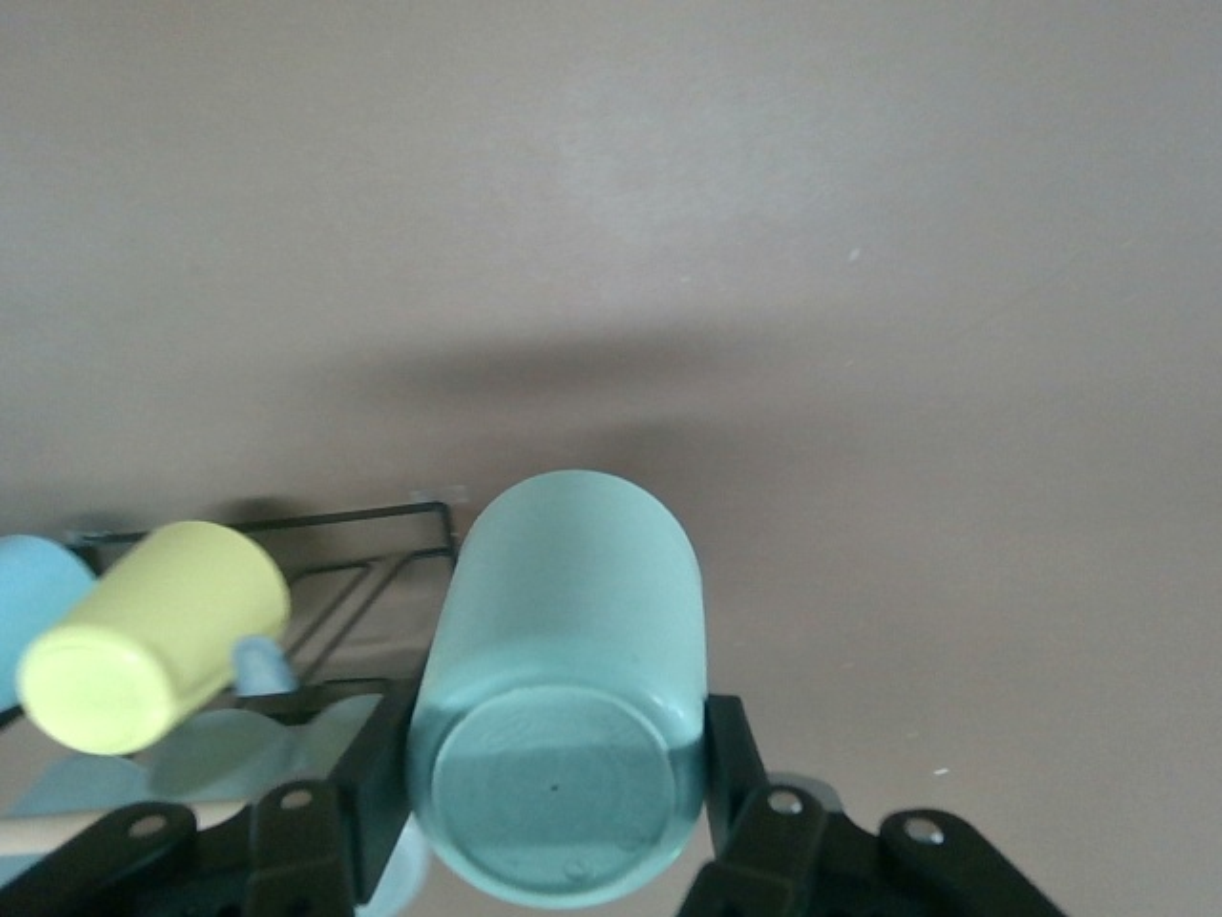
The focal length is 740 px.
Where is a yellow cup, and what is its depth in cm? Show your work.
Pixel: (151, 639)
Endpoints: (97, 582), (209, 699)
Span in the image = sqrt((209 - 97)^2 + (699 - 582)^2) = 162 px
True span: about 6.6 cm
Distance from the camera = focal length * true span / span in the image = 740 * 6.6 / 162 = 30.1 cm
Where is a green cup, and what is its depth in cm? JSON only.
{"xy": [562, 671], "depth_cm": 13.3}
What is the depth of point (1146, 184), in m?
0.372
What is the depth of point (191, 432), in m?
0.411
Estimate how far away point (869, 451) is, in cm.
40.9
